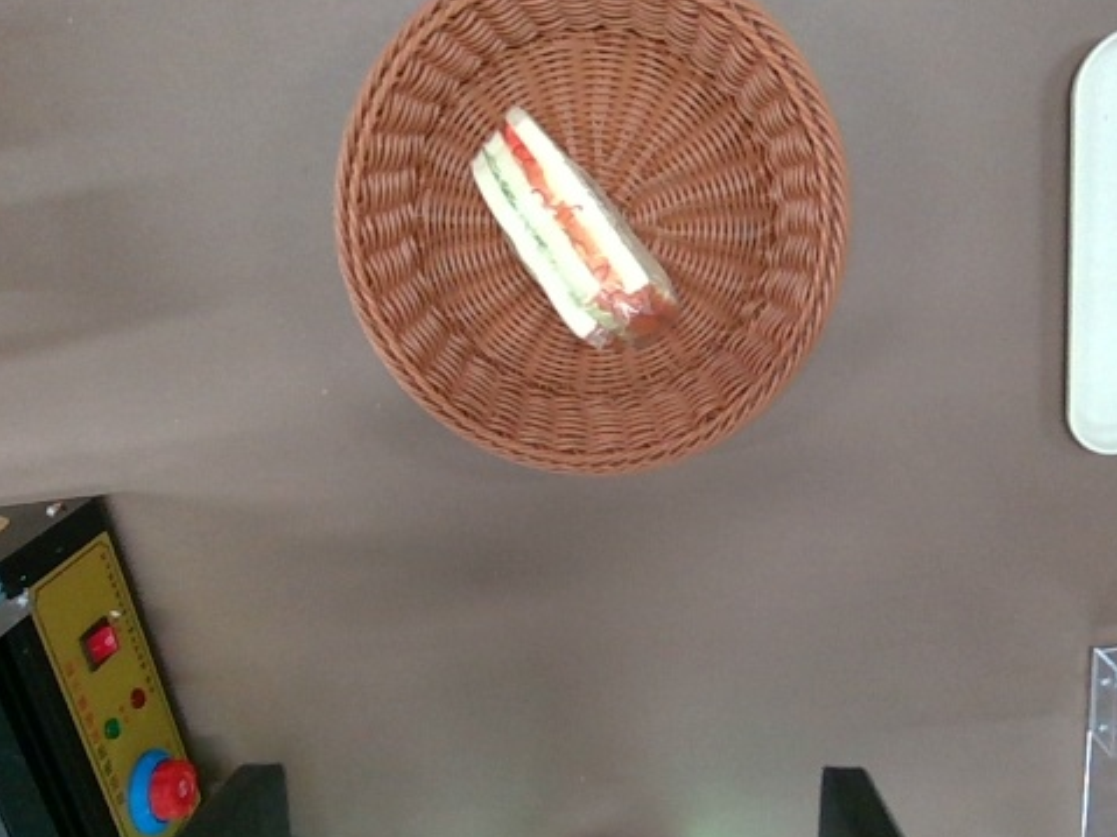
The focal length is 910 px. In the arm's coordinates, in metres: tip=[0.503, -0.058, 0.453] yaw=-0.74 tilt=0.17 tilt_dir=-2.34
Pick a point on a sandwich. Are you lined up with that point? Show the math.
Sandwich: at (572, 231)
Where the gripper would land: (608, 345)
Gap right in the image: about -0.016 m
Gap up in the image: about 0.076 m
Image right, in the arm's axes = (cos(yaw), sin(yaw)) = (cos(-0.74), sin(-0.74)) = (0.738, -0.674)
Image up, in the arm's axes = (-sin(yaw), cos(yaw)) = (0.674, 0.738)
Move = gap right * image right + gap up * image up = -0.016 * (0.738, -0.674) + 0.076 * (0.674, 0.738) = (0.039, 0.067) m
New position = tip + move = (0.503, -0.058) + (0.039, 0.067) = (0.542, 0.009) m
Distance to move = sqrt(0.039^2 + 0.067^2) = 0.078 m
Lined up (within 0.02 m)? 0.078 >= 0.02, so no
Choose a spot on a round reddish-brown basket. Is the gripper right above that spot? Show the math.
Round reddish-brown basket: at (434, 364)
Where the gripper would land: (608, 345)
Gap right in the image: about -0.107 m
Gap up in the image: about -0.006 m
Image right, in the arm's axes = (cos(yaw), sin(yaw)) = (cos(-0.74), sin(-0.74)) = (0.738, -0.674)
Image up, in the arm's axes = (-sin(yaw), cos(yaw)) = (0.674, 0.738)
Move = gap right * image right + gap up * image up = -0.107 * (0.738, -0.674) + (-0.006) * (0.674, 0.738) = (-0.083, 0.068) m
New position = tip + move = (0.503, -0.058) + (-0.083, 0.068) = (0.420, 0.010) m
Distance to move = sqrt((-0.083)^2 + 0.068^2) = 0.107 m
Lined up (within 0.02 m)? 0.107 >= 0.02, so no
